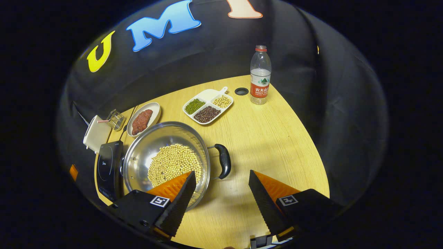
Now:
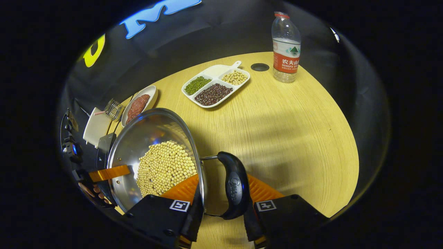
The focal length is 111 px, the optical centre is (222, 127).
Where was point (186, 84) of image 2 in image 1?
[185, 105]
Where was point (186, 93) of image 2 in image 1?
[187, 113]
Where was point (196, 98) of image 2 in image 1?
[194, 117]
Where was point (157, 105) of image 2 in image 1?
[161, 120]
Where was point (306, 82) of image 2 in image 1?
[274, 102]
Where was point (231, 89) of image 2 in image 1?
[219, 111]
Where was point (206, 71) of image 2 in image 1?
[201, 95]
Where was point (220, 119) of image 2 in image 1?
[212, 132]
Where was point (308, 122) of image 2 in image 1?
[272, 132]
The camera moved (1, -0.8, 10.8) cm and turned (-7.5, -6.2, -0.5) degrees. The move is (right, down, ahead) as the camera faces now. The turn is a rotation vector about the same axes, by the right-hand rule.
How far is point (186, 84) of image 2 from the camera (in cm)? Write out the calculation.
Match in image 1: (185, 105)
Lens distortion: too large to triangulate
Depth: about 29.5 cm
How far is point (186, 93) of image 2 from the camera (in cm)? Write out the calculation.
Match in image 1: (187, 113)
Lens distortion: too large to triangulate
Depth: about 26.8 cm
